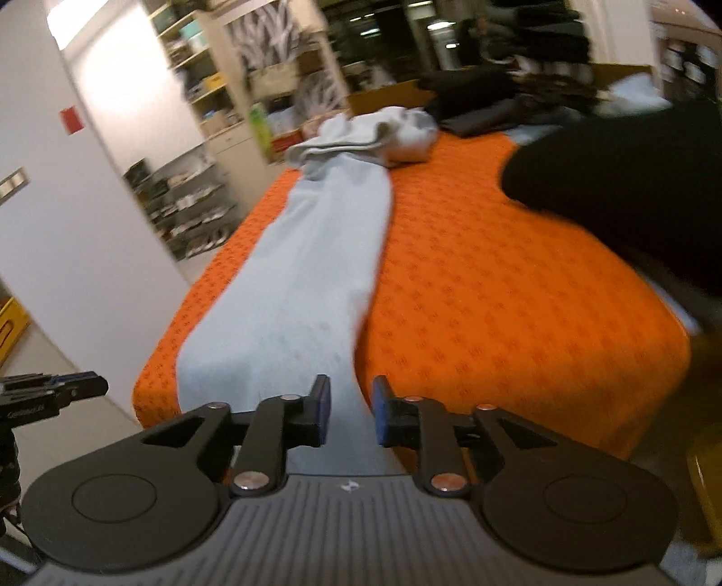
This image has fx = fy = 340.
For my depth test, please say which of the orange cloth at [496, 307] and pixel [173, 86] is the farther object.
Pixel [173, 86]
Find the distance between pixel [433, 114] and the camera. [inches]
Approx. 27.0 in
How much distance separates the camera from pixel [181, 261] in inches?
Approx. 117.2 in
